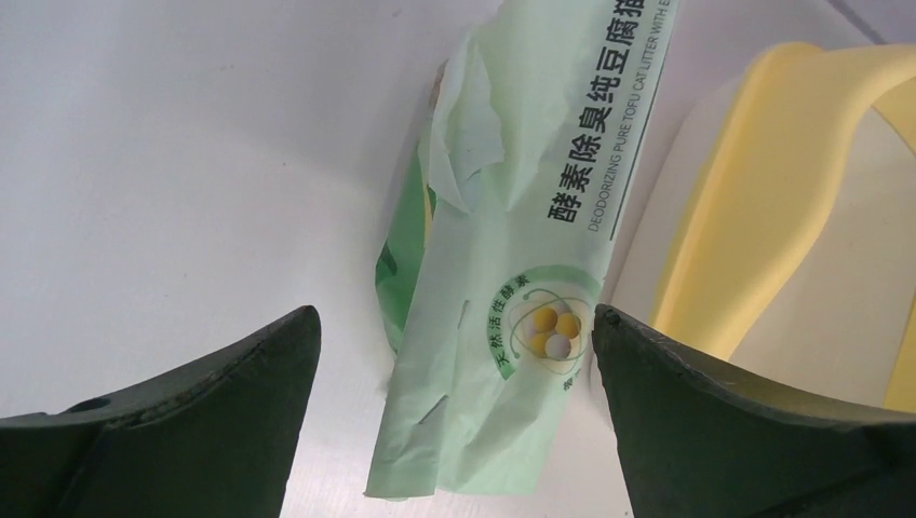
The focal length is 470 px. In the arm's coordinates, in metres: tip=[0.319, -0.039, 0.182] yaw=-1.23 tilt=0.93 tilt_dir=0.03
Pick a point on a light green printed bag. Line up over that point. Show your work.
Light green printed bag: pixel (494, 261)
Spot straight below the gripper: (444, 312)
Error right in the picture ~ 0.019 m
Error up in the picture ~ 0.017 m
Picture right, in the arm's axes = (cos(yaw), sin(yaw)) = (cos(-1.23), sin(-1.23)) = (0.334, -0.942)
Picture up, in the arm's axes = (-sin(yaw), cos(yaw)) = (0.942, 0.334)
Move = error right * picture right + error up * picture up = 0.019 * (0.334, -0.942) + 0.017 * (0.942, 0.334) = (0.022, -0.012) m
Target = tip + move = (0.319, -0.039) + (0.022, -0.012) = (0.341, -0.051) m
Distance to move = sqrt(0.022**2 + (-0.012)**2) = 0.025 m
Lined up to begin with (within 0.02 m)? 0.025 >= 0.02, so no
